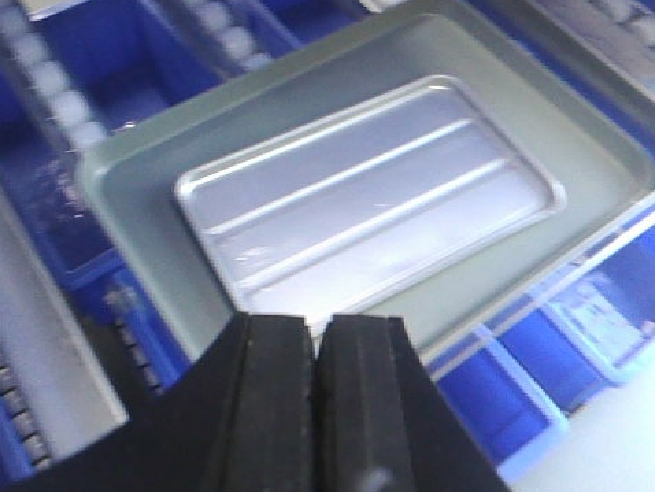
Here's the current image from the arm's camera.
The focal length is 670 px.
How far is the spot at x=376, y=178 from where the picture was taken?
47.1 cm
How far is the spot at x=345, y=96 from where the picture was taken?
51.3 cm
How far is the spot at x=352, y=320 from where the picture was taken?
11.3 cm
